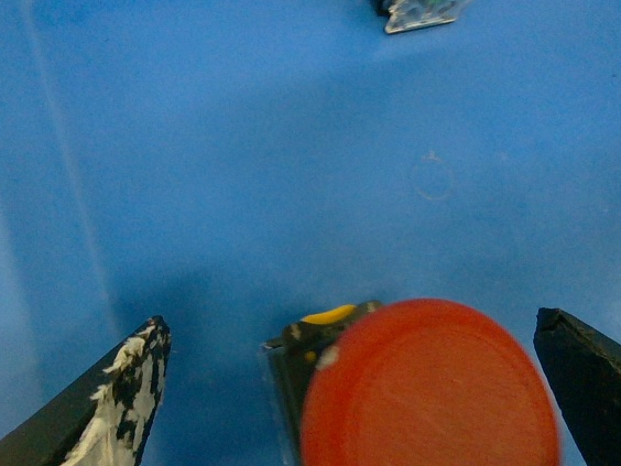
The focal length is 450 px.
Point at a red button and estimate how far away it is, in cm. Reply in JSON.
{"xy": [429, 397], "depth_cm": 6.1}
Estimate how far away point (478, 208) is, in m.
0.157
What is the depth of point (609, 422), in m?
0.079
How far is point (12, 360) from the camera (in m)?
0.109
